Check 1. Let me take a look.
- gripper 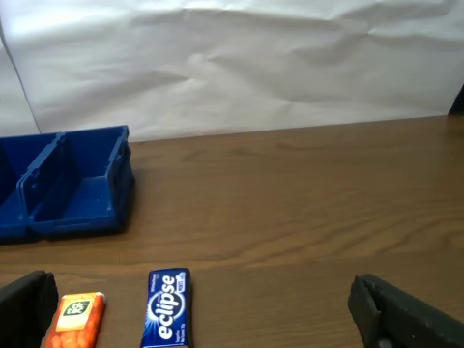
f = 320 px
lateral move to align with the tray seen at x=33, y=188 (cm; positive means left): 20
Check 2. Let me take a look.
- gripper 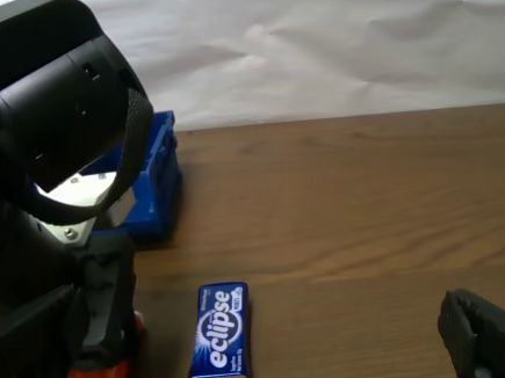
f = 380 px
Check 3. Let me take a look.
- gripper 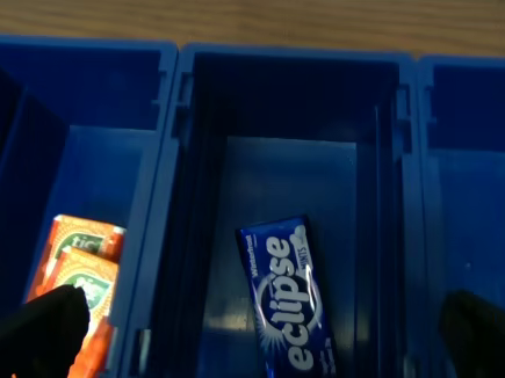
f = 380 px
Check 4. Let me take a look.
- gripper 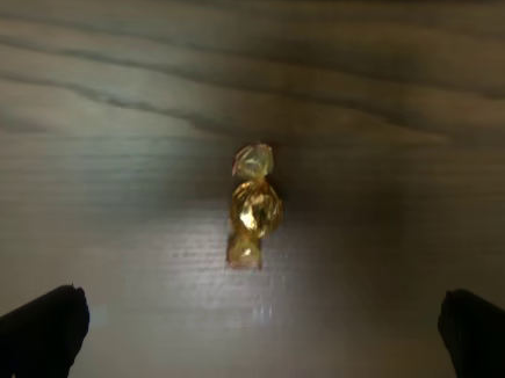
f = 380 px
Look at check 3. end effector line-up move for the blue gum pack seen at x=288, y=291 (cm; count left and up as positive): (-1, -6)
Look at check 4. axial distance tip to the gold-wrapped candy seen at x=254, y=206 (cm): 6
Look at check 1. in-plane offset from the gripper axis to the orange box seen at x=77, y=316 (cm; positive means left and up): (11, -16)
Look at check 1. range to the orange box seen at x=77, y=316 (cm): 27
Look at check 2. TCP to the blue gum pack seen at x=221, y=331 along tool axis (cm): 10
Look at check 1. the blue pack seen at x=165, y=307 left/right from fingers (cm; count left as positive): 4
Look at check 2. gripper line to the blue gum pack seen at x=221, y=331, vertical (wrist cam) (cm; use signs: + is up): -14
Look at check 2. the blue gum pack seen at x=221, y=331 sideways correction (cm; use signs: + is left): 3
